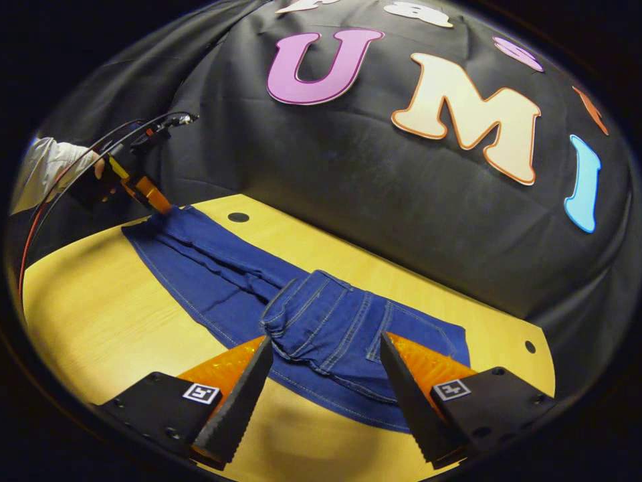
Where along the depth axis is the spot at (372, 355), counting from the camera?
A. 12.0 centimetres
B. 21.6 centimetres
B
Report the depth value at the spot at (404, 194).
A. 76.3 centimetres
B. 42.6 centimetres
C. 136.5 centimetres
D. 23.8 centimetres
B
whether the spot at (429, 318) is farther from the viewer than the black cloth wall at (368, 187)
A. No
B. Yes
A
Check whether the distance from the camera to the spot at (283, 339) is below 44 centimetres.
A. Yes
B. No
A
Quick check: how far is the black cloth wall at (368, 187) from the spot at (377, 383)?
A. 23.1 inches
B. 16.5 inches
B
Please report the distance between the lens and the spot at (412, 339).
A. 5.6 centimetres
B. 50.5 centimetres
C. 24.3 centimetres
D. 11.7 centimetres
C
